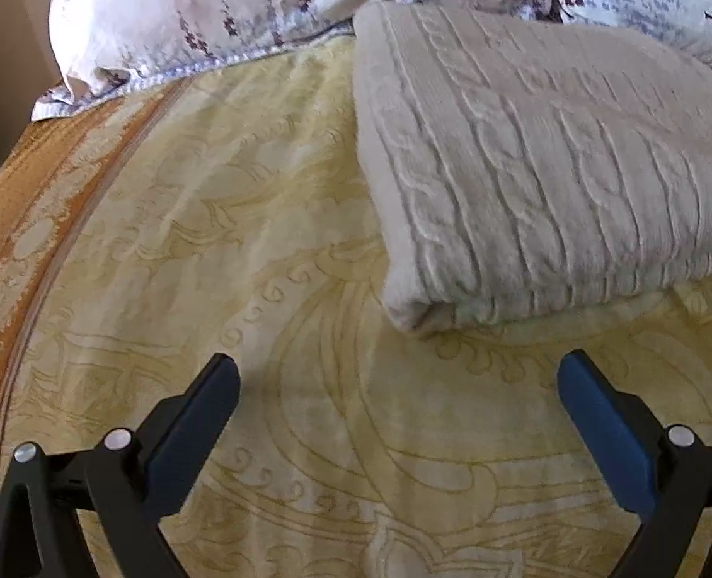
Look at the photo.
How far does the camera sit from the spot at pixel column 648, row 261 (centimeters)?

9.9 cm.

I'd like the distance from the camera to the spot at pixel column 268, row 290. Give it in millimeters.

141 mm.

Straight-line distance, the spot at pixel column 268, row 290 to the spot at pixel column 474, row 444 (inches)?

3.5 in.

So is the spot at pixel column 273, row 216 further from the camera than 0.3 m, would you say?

No.

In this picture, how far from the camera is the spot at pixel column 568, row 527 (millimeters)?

81 mm.

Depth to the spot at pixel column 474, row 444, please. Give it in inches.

4.0 in.

